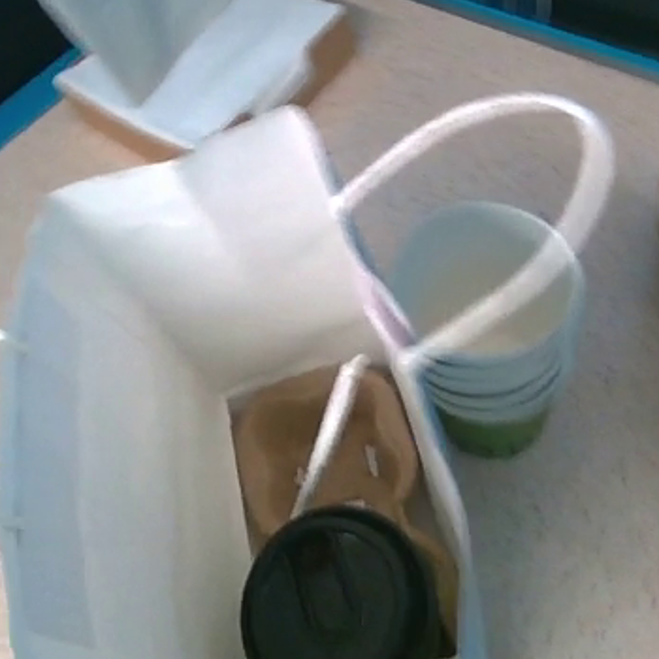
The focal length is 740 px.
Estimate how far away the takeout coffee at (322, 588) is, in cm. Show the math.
True size ≈ 8.6 cm
Endpoints: (243, 597), (434, 577)
Size in pixels = √((434 − 243)² + (597 − 577)²) = 192 px
Distance = focal length × true size ÷ size in pixels = 740 × 8.6 ÷ 192 = 33.1 cm
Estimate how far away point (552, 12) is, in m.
0.695
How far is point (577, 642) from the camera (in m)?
0.398
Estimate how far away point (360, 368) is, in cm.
46.8
